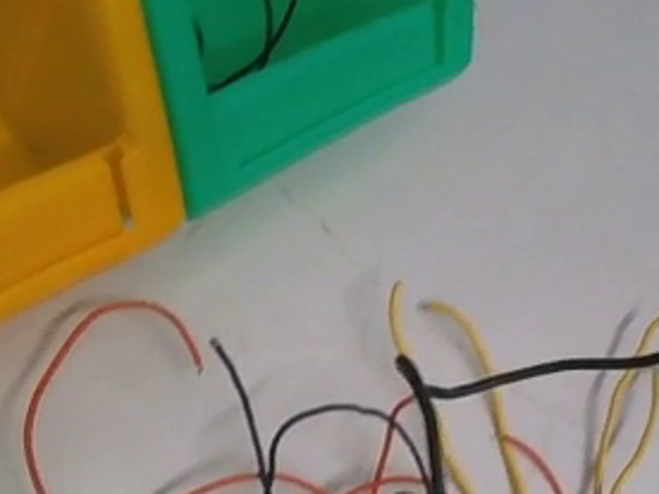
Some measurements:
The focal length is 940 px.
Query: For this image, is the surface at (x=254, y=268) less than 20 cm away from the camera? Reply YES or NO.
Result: NO.
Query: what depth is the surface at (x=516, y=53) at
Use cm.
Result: About 38 cm from the camera.
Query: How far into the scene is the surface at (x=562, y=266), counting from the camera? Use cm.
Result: Estimated at 34 cm.
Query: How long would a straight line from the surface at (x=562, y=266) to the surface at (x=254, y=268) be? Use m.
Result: I'd say 0.12 m.
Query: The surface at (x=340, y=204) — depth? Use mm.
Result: The camera is 313 mm from the surface at (x=340, y=204).
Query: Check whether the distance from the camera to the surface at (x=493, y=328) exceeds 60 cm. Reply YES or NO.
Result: NO.
